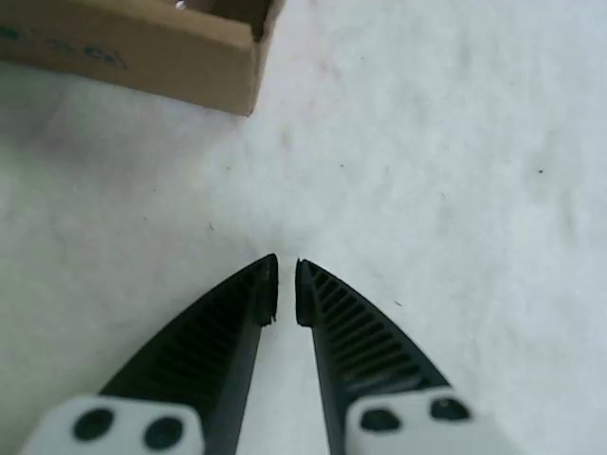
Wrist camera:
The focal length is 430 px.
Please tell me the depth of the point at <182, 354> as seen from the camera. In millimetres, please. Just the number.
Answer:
97
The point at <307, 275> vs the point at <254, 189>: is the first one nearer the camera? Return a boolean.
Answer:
True
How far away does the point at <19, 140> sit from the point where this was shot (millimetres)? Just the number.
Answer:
147
